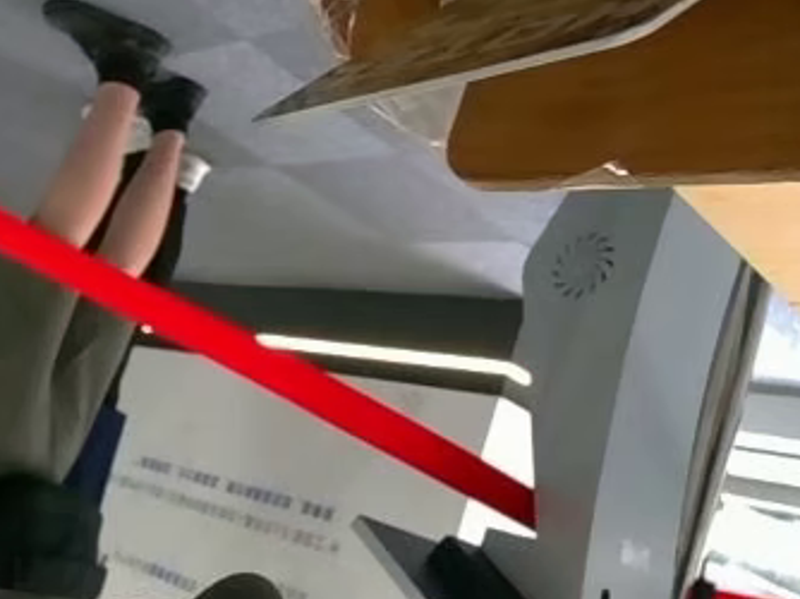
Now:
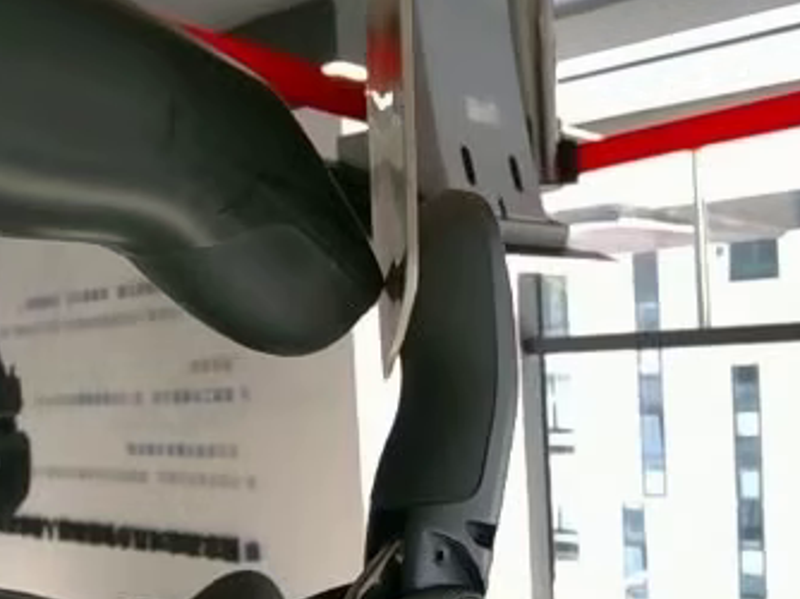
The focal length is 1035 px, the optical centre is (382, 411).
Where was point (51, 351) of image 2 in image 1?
[146, 511]
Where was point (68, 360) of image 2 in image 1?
[157, 529]
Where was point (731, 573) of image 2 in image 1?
out of view
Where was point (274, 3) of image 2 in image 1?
[471, 291]
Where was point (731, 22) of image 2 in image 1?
out of view
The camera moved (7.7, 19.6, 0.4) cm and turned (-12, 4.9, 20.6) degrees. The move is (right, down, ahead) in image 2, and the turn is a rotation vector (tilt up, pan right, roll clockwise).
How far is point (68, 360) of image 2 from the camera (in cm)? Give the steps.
In image 1: (157, 529)
Lens distortion: small
Without the rotation = (157, 529) rotated by (12, -4.9, -20.6) degrees = (85, 405)
Shift in y = 405 - 360 = 45 px
Pixels from centre = 405 - 411 = -6 px
Depth = (focal length * move down - pixels from centre * move ahead) / shift = (1035 * 19.6 - (-6) * 0.4) / 45 = (20286 - (-2.4)) / 45 = 20288.4 / 45 = 450.9 cm
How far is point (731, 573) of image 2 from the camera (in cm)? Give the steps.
In image 1: out of view, so can't triangulate
Estimated depth ~ 406.5 cm
